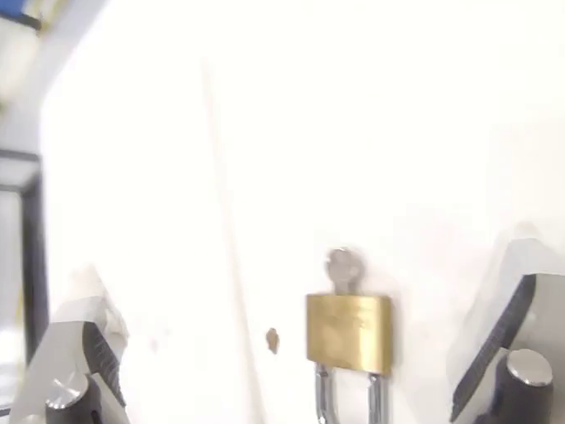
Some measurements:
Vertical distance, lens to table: 0.154 meters.
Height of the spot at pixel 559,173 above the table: 0.000 meters.
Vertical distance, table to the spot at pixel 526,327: 0.063 meters.
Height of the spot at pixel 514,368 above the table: 0.070 meters.
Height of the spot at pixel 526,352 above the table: 0.065 meters.
